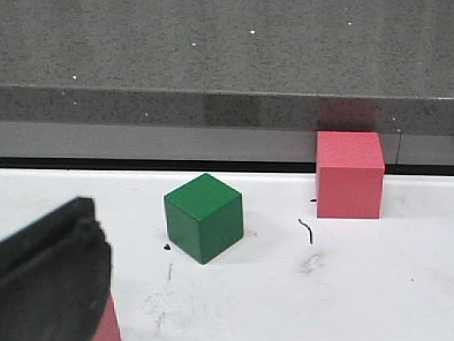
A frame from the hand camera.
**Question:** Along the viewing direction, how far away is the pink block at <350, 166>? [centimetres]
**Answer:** 50.1 centimetres

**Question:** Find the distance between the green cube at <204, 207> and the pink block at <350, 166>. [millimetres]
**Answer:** 132 millimetres

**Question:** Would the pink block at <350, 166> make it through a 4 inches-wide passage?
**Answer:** Yes

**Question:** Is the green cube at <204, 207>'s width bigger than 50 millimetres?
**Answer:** Yes

